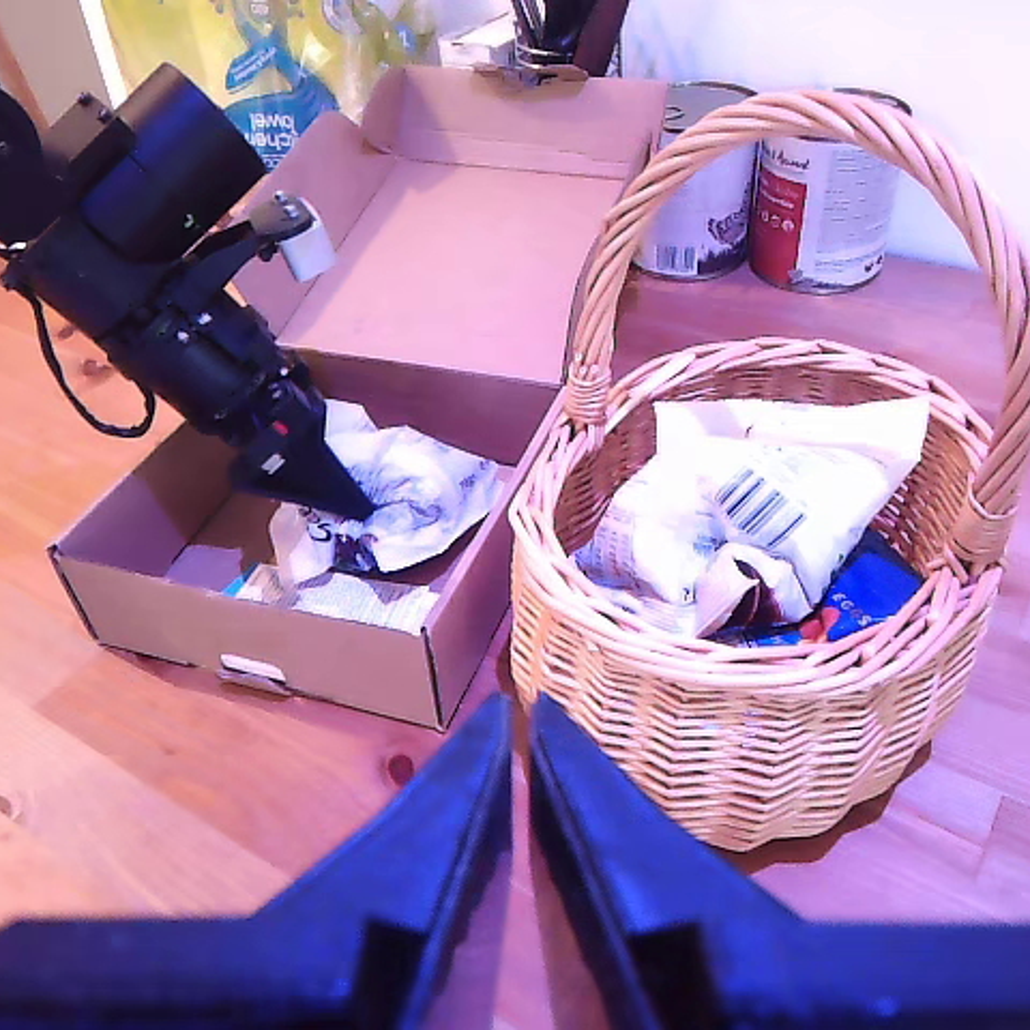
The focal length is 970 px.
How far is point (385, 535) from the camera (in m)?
0.501
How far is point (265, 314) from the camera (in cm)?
58.7
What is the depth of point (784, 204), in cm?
71.5
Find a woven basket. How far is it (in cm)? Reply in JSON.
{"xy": [754, 741], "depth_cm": 33.3}
